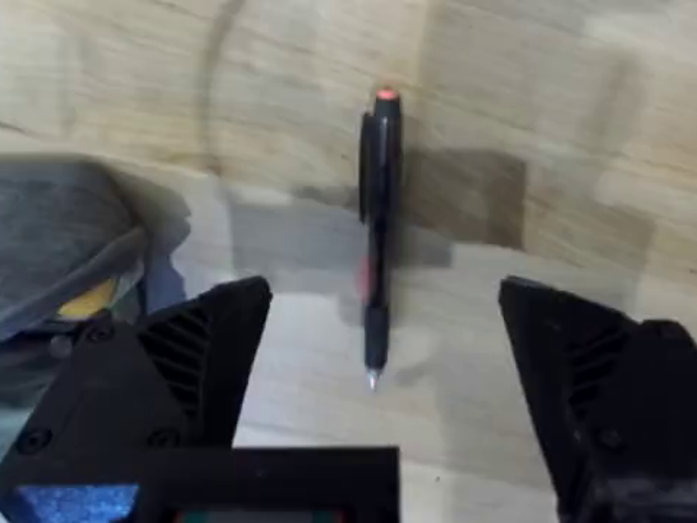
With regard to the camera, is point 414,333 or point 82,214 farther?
point 414,333

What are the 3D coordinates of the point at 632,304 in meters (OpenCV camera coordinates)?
(0.134, 0.020, 0.242)

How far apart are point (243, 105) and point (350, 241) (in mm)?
73

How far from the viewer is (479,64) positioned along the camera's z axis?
20.3cm

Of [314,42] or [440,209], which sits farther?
[440,209]

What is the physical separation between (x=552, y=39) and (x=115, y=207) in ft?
0.599

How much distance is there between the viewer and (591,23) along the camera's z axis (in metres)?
0.194

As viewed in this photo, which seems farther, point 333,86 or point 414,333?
point 414,333

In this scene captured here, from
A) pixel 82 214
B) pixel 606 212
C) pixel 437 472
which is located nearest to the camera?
pixel 82 214

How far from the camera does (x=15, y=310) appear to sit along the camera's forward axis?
178mm

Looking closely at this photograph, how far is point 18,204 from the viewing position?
20.3 cm

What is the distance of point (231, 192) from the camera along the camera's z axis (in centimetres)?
23.4

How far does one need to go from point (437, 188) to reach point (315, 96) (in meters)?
0.063

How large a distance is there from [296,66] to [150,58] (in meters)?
0.058

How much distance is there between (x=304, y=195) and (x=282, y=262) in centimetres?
3.5

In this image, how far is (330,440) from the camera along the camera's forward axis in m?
0.292

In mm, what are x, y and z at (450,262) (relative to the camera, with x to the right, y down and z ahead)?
(47, 0, 240)

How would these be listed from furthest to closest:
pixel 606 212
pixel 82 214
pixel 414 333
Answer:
pixel 414 333, pixel 606 212, pixel 82 214

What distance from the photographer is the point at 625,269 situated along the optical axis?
0.235m

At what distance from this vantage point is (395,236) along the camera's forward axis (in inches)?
9.26

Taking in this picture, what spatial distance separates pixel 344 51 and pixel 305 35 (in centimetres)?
1.6

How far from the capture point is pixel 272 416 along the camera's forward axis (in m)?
0.288

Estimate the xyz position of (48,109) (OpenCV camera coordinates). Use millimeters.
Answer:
(-123, -63, 225)
